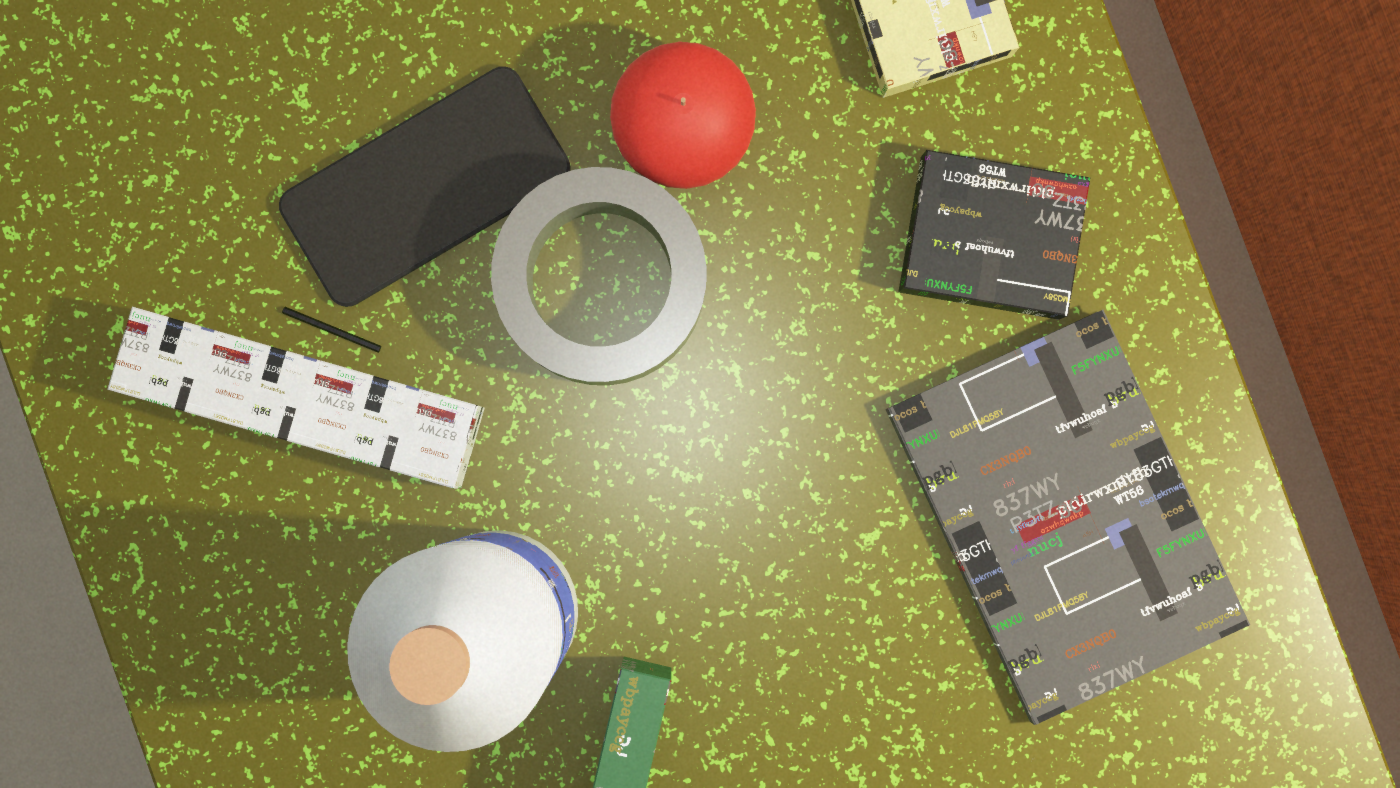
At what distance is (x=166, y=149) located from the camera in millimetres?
1122

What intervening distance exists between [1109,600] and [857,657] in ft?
0.455

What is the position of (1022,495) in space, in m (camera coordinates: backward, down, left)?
(-1.105, 0.055, -0.173)

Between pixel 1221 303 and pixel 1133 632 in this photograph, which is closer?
pixel 1133 632

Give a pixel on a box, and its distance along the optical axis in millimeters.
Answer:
(994, 234), 1097 millimeters

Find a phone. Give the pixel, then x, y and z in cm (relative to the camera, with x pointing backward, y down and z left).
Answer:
[422,186], at (-111.4, -11.3, 15.0)

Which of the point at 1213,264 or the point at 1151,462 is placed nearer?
the point at 1151,462

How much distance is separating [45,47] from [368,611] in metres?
0.436

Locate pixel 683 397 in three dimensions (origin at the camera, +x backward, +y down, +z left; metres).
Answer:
(-1.120, 0.002, 0.009)

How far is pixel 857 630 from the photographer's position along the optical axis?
3.663 feet

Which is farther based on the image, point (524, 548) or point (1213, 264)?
point (1213, 264)

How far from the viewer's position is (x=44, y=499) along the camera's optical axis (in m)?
1.789

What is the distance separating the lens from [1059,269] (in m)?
1.097

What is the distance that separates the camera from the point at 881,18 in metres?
1.102

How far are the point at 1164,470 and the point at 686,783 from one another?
0.308m

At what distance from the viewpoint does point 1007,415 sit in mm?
1106

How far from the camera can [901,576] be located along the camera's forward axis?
111.8 cm

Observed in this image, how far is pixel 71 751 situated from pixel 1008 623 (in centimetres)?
100.0

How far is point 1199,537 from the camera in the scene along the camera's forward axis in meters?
1.105
